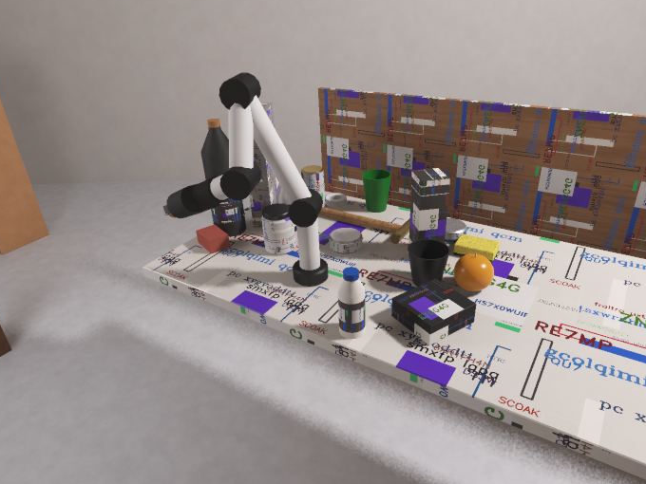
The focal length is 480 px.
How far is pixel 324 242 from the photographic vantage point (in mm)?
1269

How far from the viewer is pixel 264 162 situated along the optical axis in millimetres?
1270

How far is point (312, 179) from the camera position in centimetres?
139.3

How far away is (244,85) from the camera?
90.0 cm

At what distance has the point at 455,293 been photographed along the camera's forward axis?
96.1 centimetres

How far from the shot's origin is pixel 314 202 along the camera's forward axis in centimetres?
101.2

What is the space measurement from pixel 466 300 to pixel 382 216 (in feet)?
1.626

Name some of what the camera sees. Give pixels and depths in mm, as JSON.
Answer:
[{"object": "can", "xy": [345, 240], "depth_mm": 1200}, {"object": "box", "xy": [428, 205], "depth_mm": 1095}, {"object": "hammer", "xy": [370, 223], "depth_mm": 1313}, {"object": "block", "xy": [213, 238], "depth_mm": 1239}]

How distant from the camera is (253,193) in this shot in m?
1.314

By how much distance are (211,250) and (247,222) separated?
0.186 meters

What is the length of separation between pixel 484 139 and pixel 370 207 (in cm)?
39.8

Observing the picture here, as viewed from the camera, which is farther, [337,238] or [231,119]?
[337,238]

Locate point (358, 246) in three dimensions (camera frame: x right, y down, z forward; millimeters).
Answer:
(90, 11, 1212)

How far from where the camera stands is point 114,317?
8.031ft

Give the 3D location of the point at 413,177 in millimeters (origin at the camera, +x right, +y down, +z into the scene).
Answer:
(211, -149, 1115)

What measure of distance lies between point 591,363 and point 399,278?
41.6 centimetres
